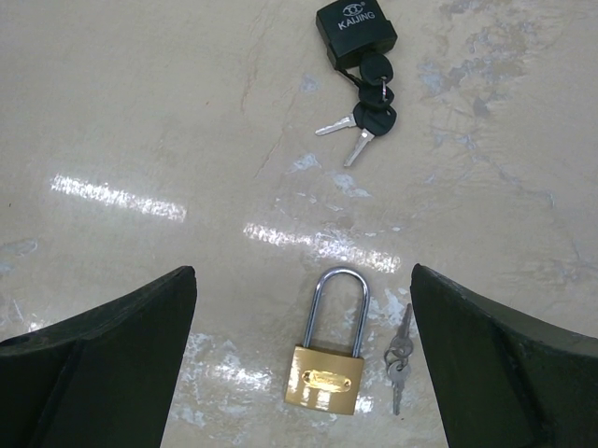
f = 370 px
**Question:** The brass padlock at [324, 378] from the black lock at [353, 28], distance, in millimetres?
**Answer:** 282

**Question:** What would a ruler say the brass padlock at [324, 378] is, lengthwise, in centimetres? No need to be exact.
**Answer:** 11

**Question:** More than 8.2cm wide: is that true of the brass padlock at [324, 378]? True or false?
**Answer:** False

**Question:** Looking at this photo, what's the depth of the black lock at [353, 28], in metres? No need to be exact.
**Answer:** 0.30

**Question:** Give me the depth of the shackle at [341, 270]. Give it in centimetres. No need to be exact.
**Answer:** 31

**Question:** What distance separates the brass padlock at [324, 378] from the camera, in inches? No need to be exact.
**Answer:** 11

